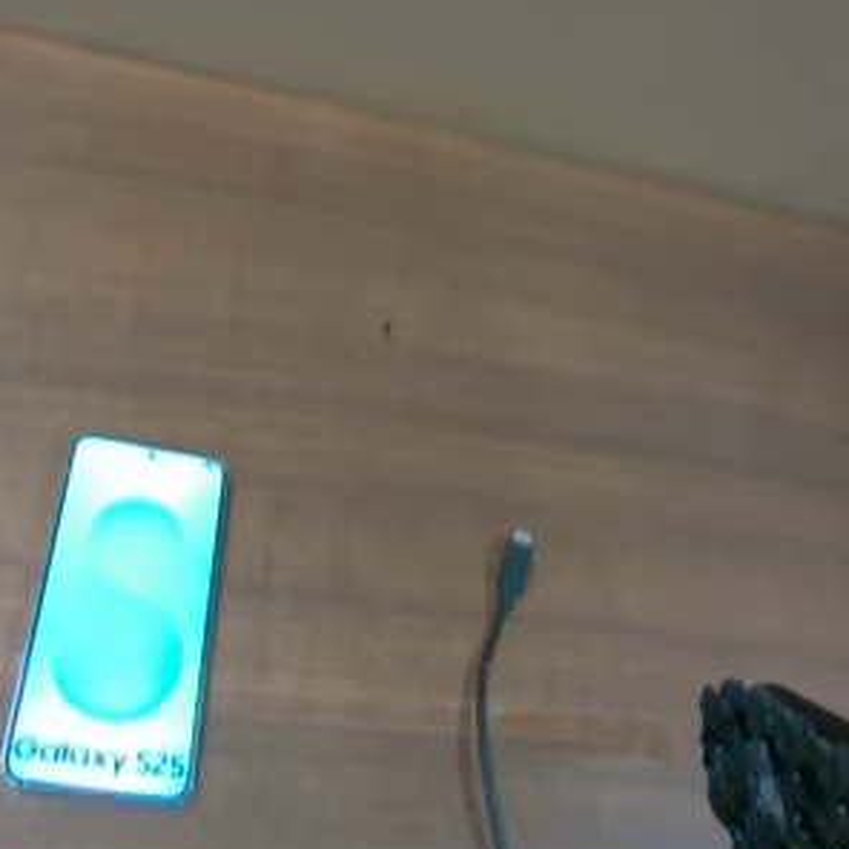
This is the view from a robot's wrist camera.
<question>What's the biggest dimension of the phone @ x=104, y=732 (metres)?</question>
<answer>~0.142 m</answer>
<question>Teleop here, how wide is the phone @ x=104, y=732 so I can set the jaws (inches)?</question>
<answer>~2.7 in</answer>
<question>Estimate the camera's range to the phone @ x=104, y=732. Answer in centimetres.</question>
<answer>~34.9 cm</answer>
